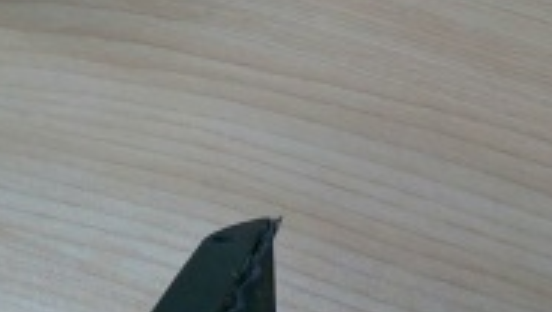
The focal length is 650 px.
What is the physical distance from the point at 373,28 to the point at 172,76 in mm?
63

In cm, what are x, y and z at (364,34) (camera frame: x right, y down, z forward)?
(2.8, -3.8, 20.7)

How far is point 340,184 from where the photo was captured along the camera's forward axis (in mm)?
169

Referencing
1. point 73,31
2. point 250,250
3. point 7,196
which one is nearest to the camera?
point 250,250

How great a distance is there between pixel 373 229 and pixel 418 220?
0.012 meters

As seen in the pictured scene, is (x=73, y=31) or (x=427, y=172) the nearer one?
(x=427, y=172)

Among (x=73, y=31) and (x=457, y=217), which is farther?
(x=73, y=31)

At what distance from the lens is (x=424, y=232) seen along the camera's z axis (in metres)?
0.157

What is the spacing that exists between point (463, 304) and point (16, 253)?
0.106m

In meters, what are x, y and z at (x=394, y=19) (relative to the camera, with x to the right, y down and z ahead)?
(0.039, -0.043, 0.211)

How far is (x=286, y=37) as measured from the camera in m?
0.208

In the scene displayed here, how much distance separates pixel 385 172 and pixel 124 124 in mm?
73

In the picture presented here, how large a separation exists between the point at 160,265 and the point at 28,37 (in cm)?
9.7

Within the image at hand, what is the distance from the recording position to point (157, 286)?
15.4 cm

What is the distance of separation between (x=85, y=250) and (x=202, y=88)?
0.059m

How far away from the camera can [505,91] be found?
0.187 m

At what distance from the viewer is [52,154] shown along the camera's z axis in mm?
184

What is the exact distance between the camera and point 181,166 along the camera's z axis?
0.177m

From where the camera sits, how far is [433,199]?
163 millimetres

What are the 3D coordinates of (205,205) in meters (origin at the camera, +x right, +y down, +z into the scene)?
(-0.017, 0.013, 0.168)

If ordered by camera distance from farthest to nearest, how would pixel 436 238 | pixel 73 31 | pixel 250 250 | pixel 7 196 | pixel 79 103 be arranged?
pixel 73 31, pixel 79 103, pixel 7 196, pixel 436 238, pixel 250 250

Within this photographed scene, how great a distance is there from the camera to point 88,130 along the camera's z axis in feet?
0.619
